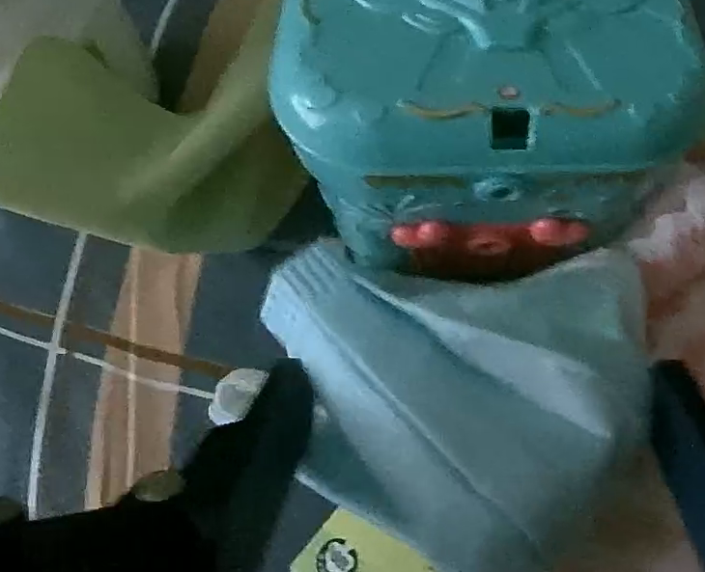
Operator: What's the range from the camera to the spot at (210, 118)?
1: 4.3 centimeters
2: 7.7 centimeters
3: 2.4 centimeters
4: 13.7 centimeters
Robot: 4
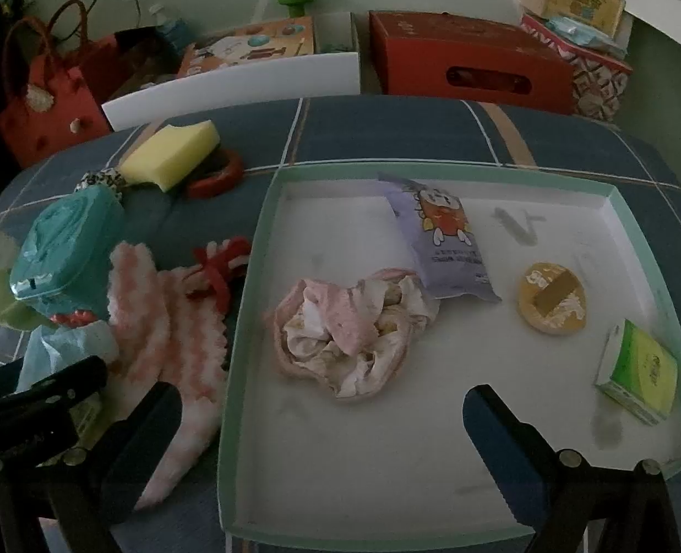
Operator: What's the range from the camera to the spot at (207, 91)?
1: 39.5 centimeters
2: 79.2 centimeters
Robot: 1
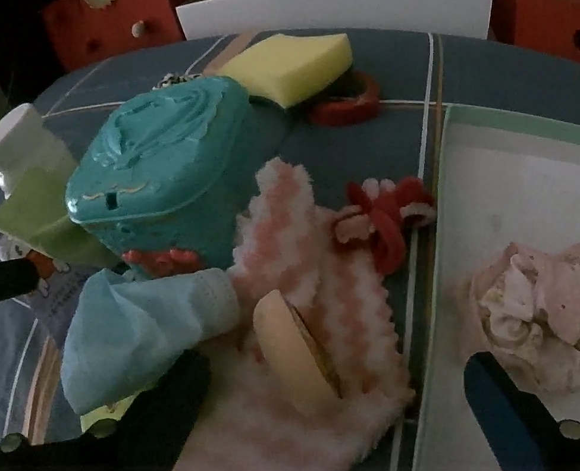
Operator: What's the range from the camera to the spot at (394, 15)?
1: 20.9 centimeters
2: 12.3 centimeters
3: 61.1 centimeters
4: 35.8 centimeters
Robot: 4
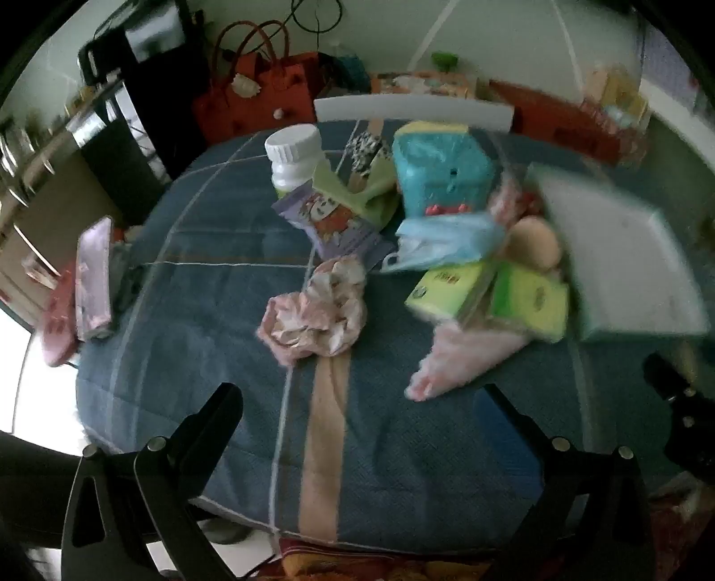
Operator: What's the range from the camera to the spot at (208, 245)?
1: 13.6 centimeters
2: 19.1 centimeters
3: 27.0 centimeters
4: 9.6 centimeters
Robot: 3
